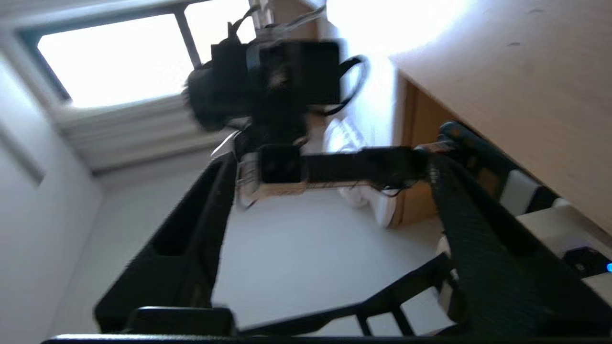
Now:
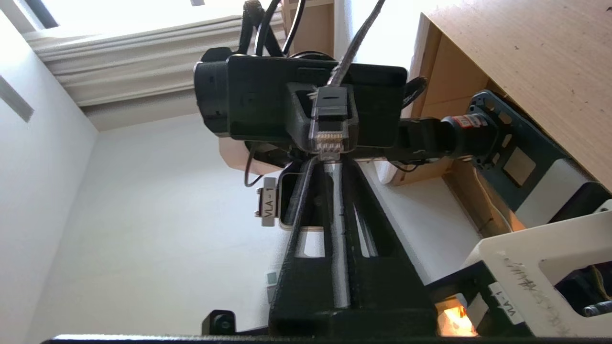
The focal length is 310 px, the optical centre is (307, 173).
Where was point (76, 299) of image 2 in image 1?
out of view
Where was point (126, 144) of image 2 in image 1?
[131, 203]
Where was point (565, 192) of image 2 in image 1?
[525, 198]
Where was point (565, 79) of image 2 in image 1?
[498, 99]
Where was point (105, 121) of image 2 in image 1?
[113, 182]
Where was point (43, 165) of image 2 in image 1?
[51, 226]
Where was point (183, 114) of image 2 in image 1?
[187, 172]
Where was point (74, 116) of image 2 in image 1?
[84, 178]
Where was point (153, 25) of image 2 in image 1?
[161, 93]
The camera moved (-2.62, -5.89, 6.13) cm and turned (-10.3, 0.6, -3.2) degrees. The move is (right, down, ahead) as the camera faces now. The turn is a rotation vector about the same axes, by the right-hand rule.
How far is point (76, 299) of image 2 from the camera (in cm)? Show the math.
In image 1: out of view, so can't triangulate
Estimated depth ≈ 177.7 cm
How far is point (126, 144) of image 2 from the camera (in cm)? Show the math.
In image 1: (131, 203)
Lens distortion: small
With the camera's turn undone = (131, 203) rotated by (10.3, -0.6, 3.2) degrees = (127, 137)
Parallax in y = 137 - 144 = -7 px, too small to triangulate
Estimated depth ≈ 263.0 cm
